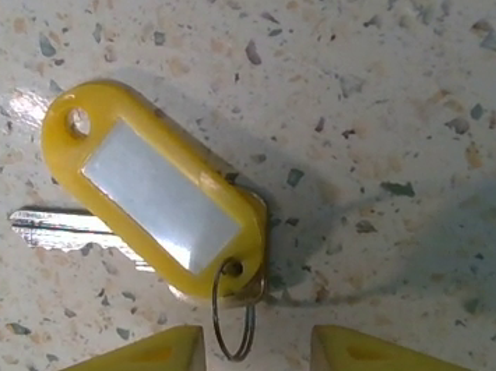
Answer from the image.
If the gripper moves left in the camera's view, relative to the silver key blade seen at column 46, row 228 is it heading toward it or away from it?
Toward it.
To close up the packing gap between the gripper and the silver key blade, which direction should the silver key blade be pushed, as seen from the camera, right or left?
Right.
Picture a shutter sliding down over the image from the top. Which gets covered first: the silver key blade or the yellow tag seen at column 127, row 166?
The yellow tag.
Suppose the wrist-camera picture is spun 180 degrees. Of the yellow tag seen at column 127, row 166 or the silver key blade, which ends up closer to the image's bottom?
The yellow tag.
